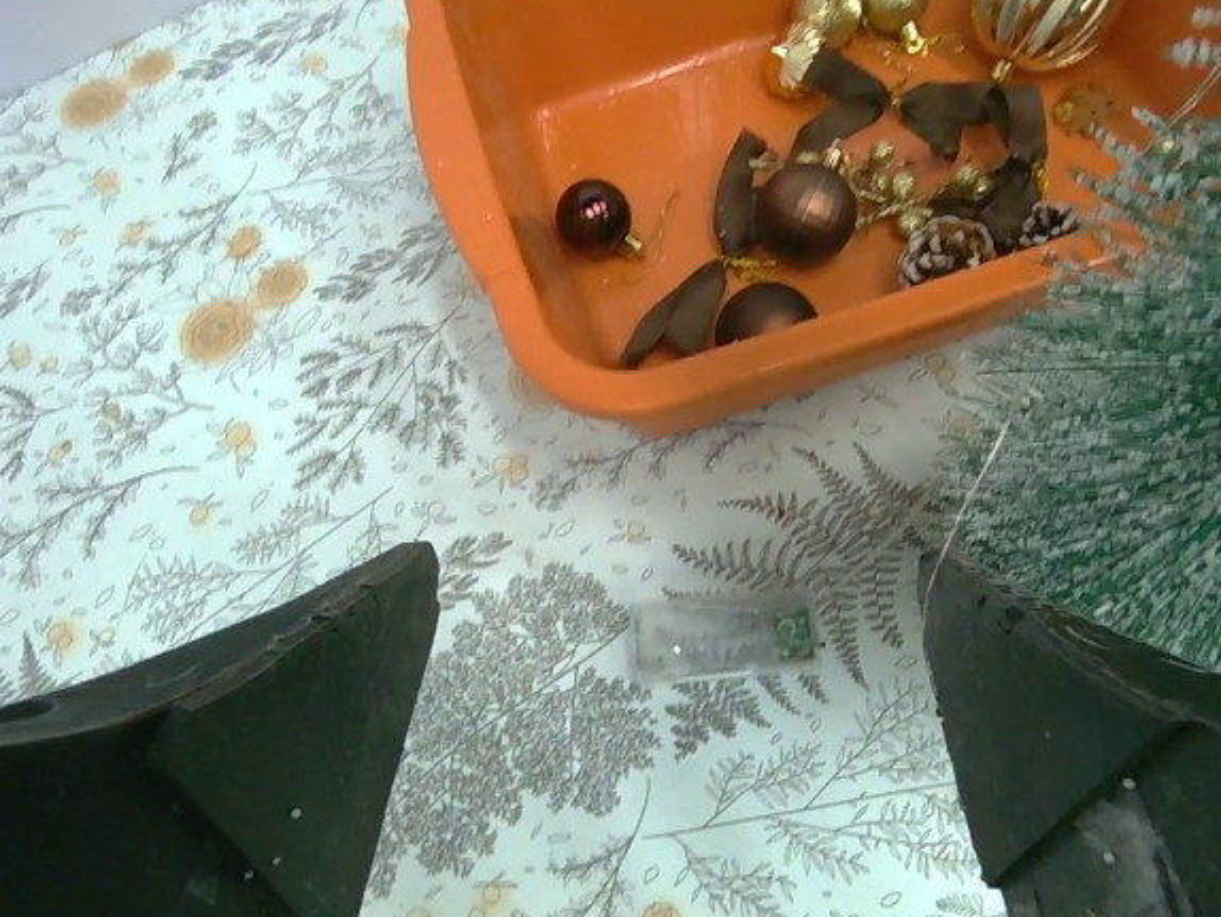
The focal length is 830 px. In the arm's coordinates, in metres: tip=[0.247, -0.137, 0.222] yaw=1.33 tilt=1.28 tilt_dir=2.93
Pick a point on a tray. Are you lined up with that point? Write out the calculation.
Tray: at (641, 64)
Going straight down, the gripper lands at: (717, 707)
Gap right in the image ~ -0.041 m
Gap up in the image ~ 0.343 m
Image right, in the arm's axes = (cos(yaw), sin(yaw)) = (cos(1.33), sin(1.33)) = (0.238, 0.971)
Image up, in the arm's axes = (-sin(yaw), cos(yaw)) = (-0.971, 0.238)
Move = gap right * image right + gap up * image up = -0.041 * (0.238, 0.971) + 0.343 * (-0.971, 0.238) = (-0.343, 0.042) m
Goal = tip + move = (0.247, -0.137) + (-0.343, 0.042) = (-0.096, -0.095) m
Distance to move = sqrt((-0.343)**2 + 0.042**2) = 0.346 m
Lined up (within 0.02 m)? 0.346 >= 0.02, so no
